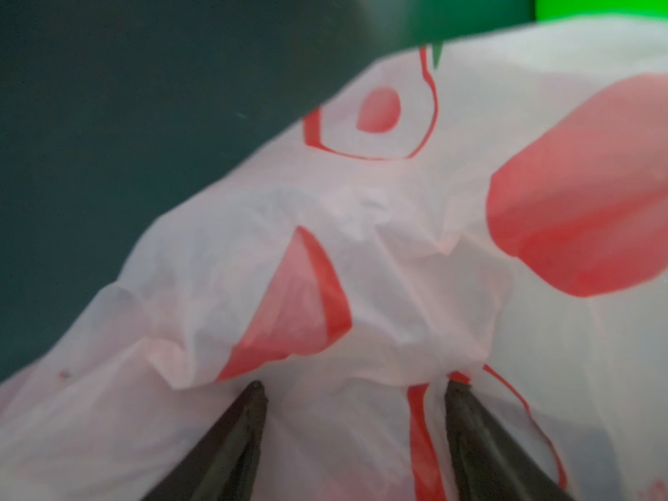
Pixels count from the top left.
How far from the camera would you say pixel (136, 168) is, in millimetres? ~86mm
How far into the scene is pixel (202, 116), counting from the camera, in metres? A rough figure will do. ~0.09m
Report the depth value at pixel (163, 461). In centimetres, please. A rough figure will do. ~9cm
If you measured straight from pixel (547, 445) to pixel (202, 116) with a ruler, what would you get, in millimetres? ~155mm
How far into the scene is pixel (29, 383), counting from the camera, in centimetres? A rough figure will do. ~8cm
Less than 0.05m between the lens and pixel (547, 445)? No
